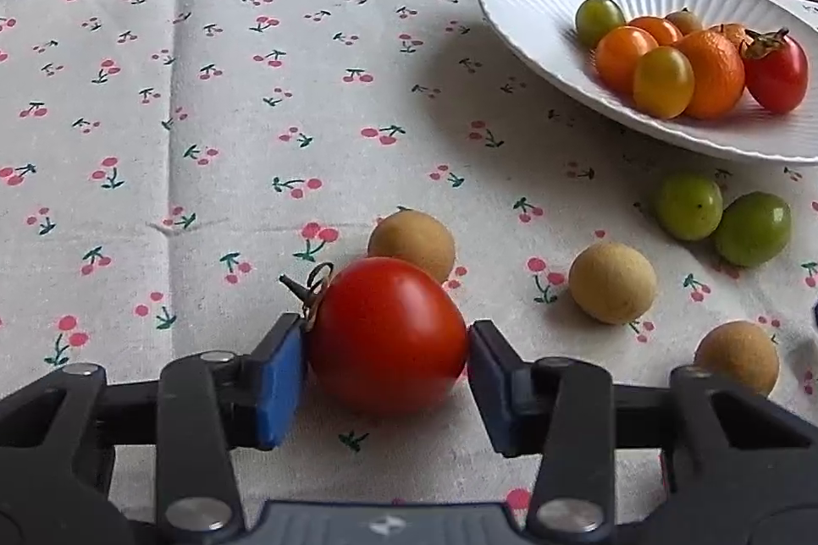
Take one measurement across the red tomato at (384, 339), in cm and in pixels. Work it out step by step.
Actual size ≈ 3.9 cm
Edges: (362, 258), (405, 415)
Apparent size = √((405 - 362)² + (415 - 258)²) = 163 px
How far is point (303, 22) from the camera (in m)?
0.323
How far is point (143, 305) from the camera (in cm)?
18.0
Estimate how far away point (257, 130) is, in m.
0.250
